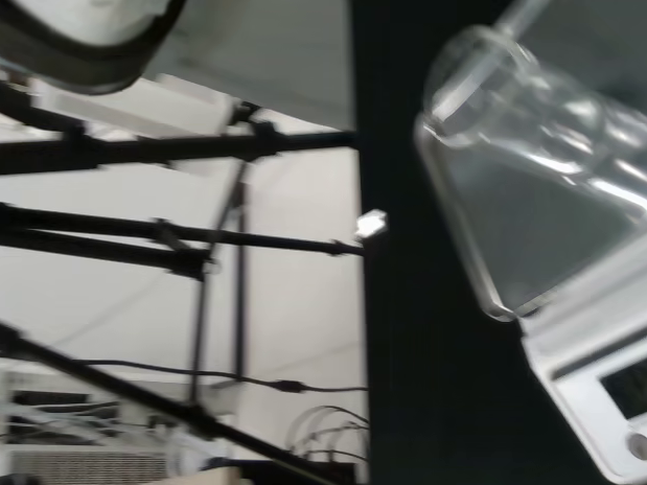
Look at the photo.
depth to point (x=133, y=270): 84.9 inches
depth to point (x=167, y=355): 84.9 inches
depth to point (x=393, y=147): 23.6 inches
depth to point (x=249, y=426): 83.0 inches
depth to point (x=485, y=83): 16.4 inches
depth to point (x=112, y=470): 74.6 inches
